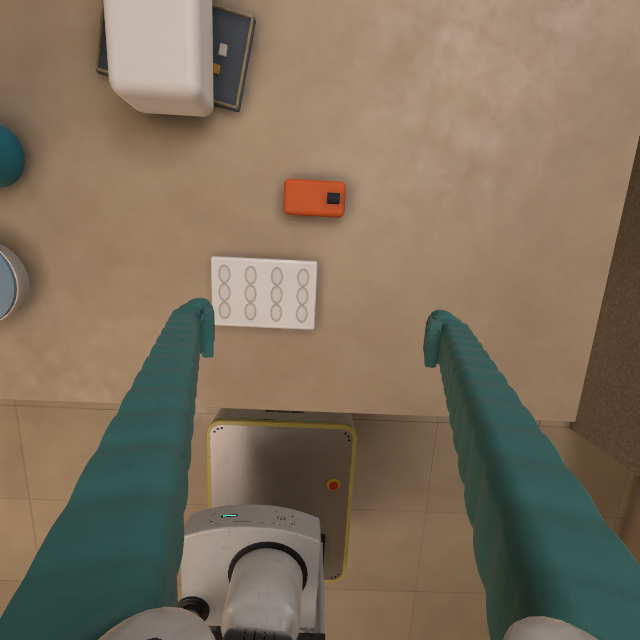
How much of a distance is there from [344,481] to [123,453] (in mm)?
1193

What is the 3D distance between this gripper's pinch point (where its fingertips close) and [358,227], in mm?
299

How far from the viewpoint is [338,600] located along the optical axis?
1594 millimetres

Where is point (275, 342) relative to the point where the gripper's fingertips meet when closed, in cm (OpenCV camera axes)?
(-8.0, 3.2, 28.0)

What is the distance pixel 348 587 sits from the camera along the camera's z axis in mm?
1579

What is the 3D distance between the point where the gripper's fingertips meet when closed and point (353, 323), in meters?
0.282

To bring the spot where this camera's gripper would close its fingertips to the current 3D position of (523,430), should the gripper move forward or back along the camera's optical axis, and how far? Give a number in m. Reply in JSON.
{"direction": "back", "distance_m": 0.196}

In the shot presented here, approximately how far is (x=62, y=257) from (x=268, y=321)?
1.190 ft

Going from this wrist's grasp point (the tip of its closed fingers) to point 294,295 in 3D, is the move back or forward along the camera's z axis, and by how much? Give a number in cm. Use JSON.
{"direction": "forward", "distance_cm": 25.4}

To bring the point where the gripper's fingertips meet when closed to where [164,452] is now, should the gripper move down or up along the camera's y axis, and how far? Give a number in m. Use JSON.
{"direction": "down", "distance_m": 0.027}

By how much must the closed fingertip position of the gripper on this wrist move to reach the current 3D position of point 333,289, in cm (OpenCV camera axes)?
(2.3, -6.1, 26.3)

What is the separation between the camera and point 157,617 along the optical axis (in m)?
0.044

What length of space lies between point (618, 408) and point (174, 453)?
1619mm

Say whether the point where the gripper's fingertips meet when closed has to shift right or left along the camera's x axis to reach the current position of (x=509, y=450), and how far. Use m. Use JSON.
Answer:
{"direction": "right", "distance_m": 0.056}

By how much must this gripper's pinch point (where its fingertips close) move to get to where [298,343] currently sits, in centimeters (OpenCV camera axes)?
(-3.9, 3.4, 28.1)

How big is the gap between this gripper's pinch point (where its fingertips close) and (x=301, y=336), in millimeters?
282

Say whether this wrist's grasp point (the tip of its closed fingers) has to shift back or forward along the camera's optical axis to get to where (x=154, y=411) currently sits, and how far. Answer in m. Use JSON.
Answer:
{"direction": "back", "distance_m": 0.196}

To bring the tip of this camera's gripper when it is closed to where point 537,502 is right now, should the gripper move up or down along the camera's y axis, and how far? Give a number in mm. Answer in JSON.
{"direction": "down", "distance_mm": 35}

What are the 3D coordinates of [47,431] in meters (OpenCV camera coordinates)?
(-1.170, 0.479, 1.392)

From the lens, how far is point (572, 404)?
61.6 centimetres
